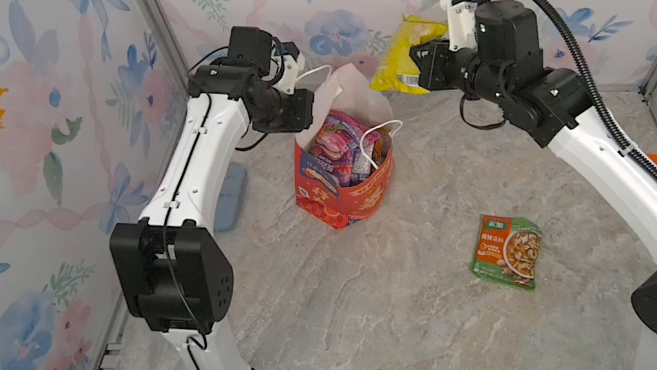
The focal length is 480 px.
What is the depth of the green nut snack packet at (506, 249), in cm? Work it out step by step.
Opposite edges: (474, 243), (539, 255)
Physical size ~ 12.4 cm
Apparent size = sqrt((539 - 474)**2 + (255 - 243)**2) = 66 px
Distance from the camera = focal length * physical size / apparent size = 480 * 12.4 / 66 = 90.2 cm
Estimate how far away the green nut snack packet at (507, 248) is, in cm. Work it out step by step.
Opposite edges: (501, 280), (513, 216)
Physical size ~ 13.3 cm
Apparent size = sqrt((513 - 501)**2 + (280 - 216)**2) = 65 px
Distance from the camera = focal length * physical size / apparent size = 480 * 13.3 / 65 = 98.2 cm
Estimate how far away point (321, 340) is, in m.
0.844
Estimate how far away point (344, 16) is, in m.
1.112
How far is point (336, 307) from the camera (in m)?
0.879
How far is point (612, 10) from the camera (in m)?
1.101
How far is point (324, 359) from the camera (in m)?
0.823
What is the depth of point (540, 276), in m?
0.920
